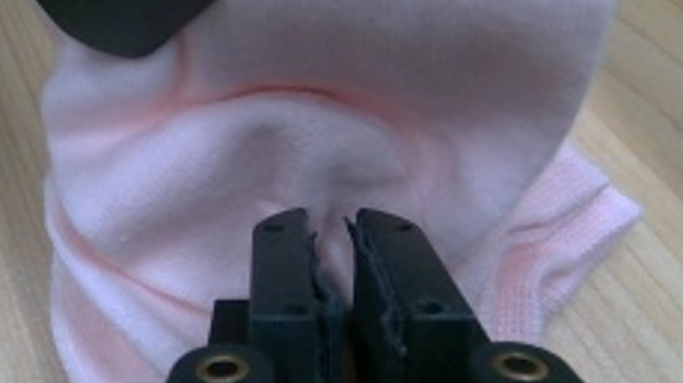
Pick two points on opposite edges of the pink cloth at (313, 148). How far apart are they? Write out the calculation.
Real span ≈ 7.2 cm
Edge pixels: (47, 181), (575, 116)
Span in pixels = √((575 − 47)² + (181 − 116)²) = 532 px
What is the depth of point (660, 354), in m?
0.117
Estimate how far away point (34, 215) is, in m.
0.122
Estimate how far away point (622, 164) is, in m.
0.136
